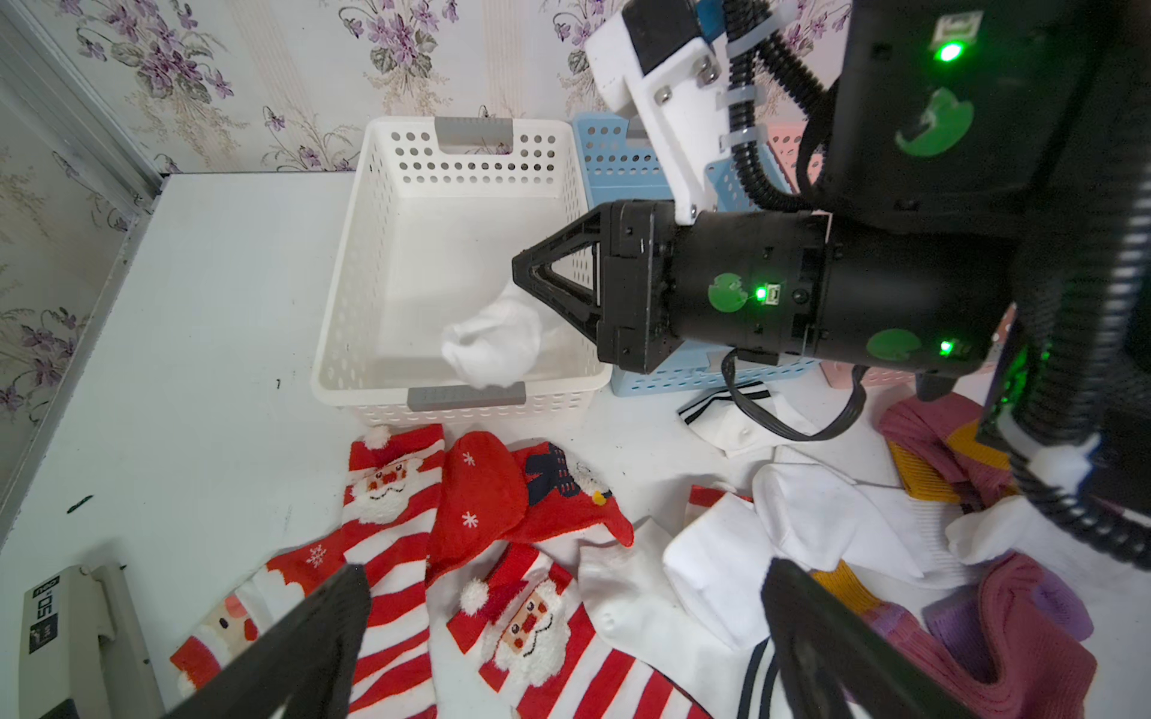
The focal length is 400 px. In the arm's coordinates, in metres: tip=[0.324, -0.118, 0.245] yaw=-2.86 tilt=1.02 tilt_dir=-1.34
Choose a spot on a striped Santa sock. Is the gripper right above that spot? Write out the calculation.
Striped Santa sock: at (521, 630)
Going straight down, the gripper lands at: (543, 605)
Error right in the picture ≈ -0.015 m
Error up in the picture ≈ -0.015 m
Picture right, in the arm's axes = (cos(yaw), sin(yaw)) = (cos(-2.86), sin(-2.86)) = (-0.961, -0.278)
Picture up, in the arm's axes = (-sin(yaw), cos(yaw)) = (0.278, -0.961)
Move = error right × picture right + error up × picture up = -0.015 × (-0.961, -0.278) + (-0.015) × (0.278, -0.961) = (0.010, 0.019) m
Target = tip + move = (0.324, -0.118) + (0.010, 0.019) = (0.334, -0.099) m
Length of the move = √(0.010² + 0.019²) = 0.021 m
Lined up (within 0.02 m)? 0.021 ≥ 0.02, so no
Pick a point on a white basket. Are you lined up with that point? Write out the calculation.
White basket: at (441, 220)
Going straight down, the gripper lands at: (543, 605)
Error right in the picture ≈ -0.127 m
Error up in the picture ≈ 0.354 m
Picture right, in the arm's axes = (cos(yaw), sin(yaw)) = (cos(-2.86), sin(-2.86)) = (-0.961, -0.278)
Picture up, in the arm's axes = (-sin(yaw), cos(yaw)) = (0.278, -0.961)
Move = error right × picture right + error up × picture up = -0.127 × (-0.961, -0.278) + 0.354 × (0.278, -0.961) = (0.220, -0.305) m
Target = tip + move = (0.324, -0.118) + (0.220, -0.305) = (0.544, -0.423) m
Length of the move = √(0.220² + (-0.305)²) = 0.376 m
Lined up (within 0.02 m)? 0.376 ≥ 0.02, so no
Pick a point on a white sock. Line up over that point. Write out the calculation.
White sock: at (641, 620)
Going straight down, the gripper lands at: (543, 605)
Error right in the picture ≈ 0.068 m
Error up in the picture ≈ -0.008 m
Picture right, in the arm's axes = (cos(yaw), sin(yaw)) = (cos(-2.86), sin(-2.86)) = (-0.961, -0.278)
Picture up, in the arm's axes = (-sin(yaw), cos(yaw)) = (0.278, -0.961)
Move = error right × picture right + error up × picture up = 0.068 × (-0.961, -0.278) + (-0.008) × (0.278, -0.961) = (-0.068, -0.011) m
Target = tip + move = (0.324, -0.118) + (-0.068, -0.011) = (0.256, -0.129) m
Length of the move = √((-0.068)² + (-0.011)²) = 0.069 m
Lined up before the move (within 0.02 m)? 0.069 ≥ 0.02, so no
